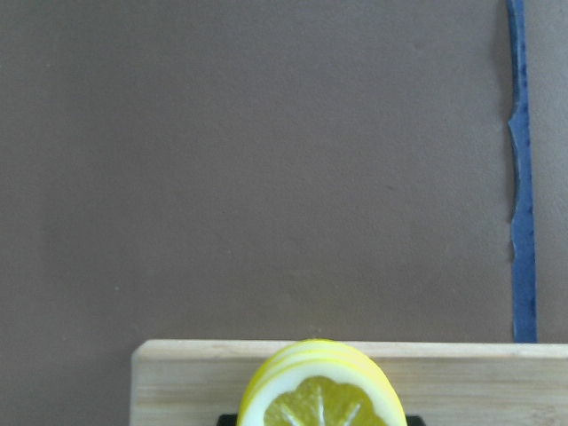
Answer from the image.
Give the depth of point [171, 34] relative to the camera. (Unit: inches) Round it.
7
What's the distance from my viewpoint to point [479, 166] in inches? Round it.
7
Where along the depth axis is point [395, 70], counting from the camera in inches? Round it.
7
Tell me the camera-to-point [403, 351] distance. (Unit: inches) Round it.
6
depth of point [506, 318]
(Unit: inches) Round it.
7
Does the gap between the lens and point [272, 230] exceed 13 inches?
No.
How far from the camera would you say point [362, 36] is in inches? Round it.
7
